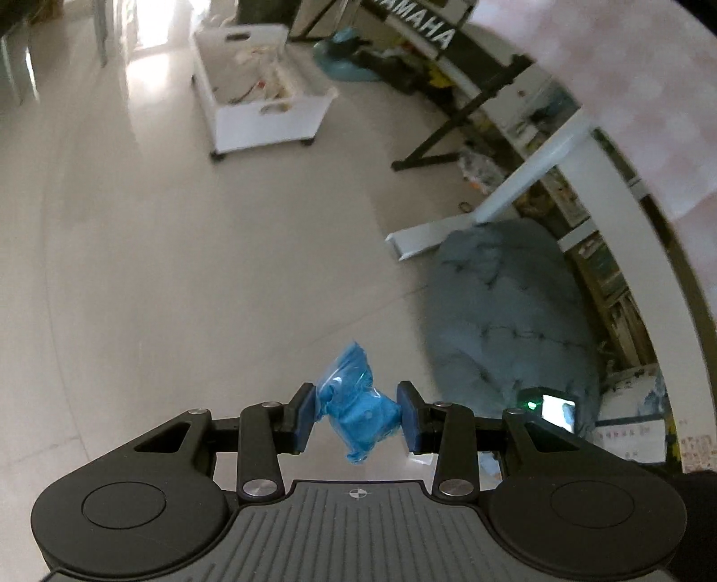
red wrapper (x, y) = not in this picture
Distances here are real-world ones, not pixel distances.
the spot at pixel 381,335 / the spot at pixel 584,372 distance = 56.2 cm
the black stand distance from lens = 75.1 cm
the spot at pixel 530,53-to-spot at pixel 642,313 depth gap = 26.6 cm
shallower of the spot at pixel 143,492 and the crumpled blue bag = the spot at pixel 143,492
